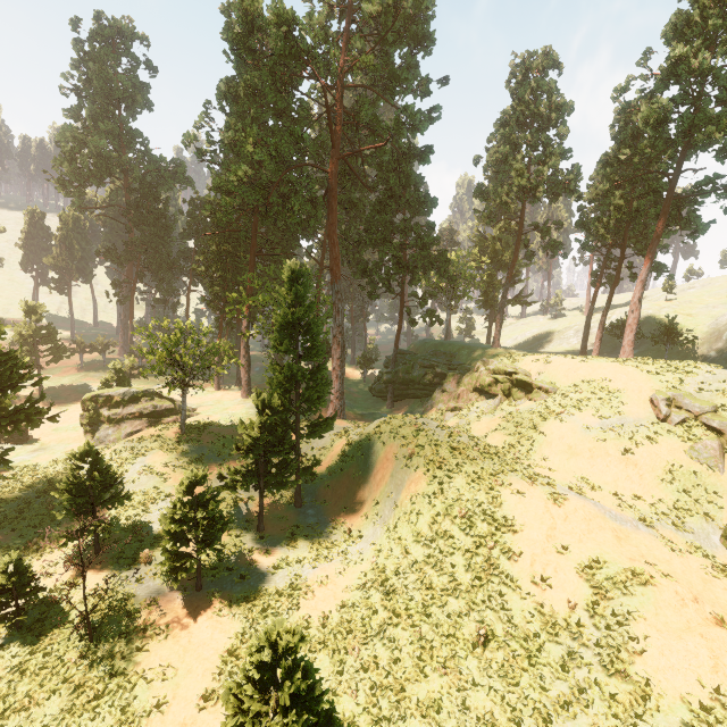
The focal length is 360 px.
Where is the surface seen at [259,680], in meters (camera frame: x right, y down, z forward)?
(-2.64, 8.05, 9.22)

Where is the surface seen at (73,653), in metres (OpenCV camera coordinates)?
(-11.33, 11.33, 14.19)

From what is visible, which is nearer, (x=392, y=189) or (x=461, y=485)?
(x=461, y=485)

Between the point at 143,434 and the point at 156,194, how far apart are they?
4451 centimetres

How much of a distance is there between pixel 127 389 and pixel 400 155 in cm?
3540

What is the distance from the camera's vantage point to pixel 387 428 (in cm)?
2572

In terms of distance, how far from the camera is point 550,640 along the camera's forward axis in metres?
12.9

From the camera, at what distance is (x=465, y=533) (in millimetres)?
17391

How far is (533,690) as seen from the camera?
11727 mm

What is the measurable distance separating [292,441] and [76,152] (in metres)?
60.4

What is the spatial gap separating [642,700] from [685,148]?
34534 mm

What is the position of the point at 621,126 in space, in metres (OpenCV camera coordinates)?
(23.64, -21.66, 33.25)

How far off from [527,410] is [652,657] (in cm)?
1721

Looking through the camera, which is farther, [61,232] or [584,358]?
[61,232]

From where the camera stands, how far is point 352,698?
1280 centimetres

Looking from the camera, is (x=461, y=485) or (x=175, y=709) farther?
(x=461, y=485)

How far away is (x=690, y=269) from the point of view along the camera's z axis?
68.1 meters

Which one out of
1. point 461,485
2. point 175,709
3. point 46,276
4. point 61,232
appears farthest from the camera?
point 46,276

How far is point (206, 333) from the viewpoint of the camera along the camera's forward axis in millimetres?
30000

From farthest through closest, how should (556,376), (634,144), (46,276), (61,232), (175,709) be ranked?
(46,276) → (61,232) → (634,144) → (556,376) → (175,709)

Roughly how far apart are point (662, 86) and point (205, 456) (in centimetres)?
4490

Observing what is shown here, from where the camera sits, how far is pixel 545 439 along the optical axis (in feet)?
80.6

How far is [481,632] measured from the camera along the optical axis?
13.4 meters
